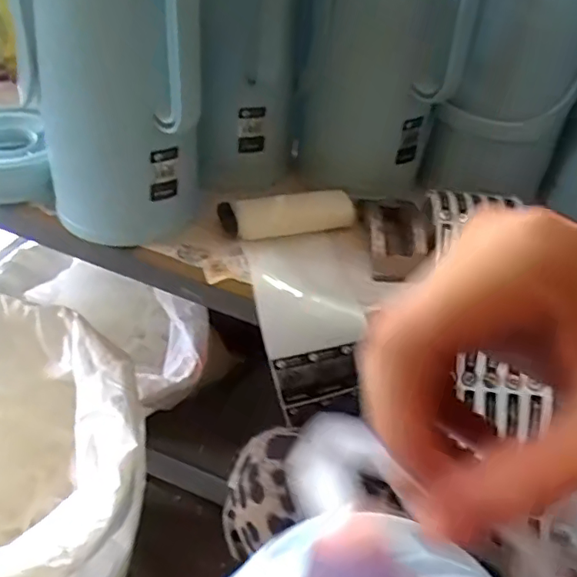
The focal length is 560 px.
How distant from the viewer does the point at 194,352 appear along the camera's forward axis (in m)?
0.89

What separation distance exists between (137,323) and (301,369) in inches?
24.36

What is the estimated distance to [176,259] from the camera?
0.58 m

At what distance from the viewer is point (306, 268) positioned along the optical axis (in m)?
0.58

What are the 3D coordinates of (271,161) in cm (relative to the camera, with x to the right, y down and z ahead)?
(-2.1, -15.7, 69.3)

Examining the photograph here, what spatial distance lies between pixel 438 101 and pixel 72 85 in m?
0.36

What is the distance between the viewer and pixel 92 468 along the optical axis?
50.6 centimetres

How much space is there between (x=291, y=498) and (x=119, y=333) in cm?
73.8

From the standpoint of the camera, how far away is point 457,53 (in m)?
0.69

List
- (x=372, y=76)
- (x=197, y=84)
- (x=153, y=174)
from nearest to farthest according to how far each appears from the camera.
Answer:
(x=197, y=84)
(x=153, y=174)
(x=372, y=76)

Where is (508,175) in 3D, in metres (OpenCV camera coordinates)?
(0.267, -0.136, 0.675)

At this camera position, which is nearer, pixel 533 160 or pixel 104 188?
pixel 104 188

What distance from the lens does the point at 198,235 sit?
60.3 centimetres

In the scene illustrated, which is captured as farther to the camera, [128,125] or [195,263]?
[195,263]

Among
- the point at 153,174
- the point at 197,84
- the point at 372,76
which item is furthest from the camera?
the point at 372,76

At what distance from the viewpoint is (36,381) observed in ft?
2.01

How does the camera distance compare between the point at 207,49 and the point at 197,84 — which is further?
the point at 207,49

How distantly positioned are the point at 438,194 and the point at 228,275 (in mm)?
242

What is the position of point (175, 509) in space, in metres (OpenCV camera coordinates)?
(-0.180, 0.351, 0.884)

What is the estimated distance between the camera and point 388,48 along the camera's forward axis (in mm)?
569

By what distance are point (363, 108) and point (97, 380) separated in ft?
1.39

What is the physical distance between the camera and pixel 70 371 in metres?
0.60
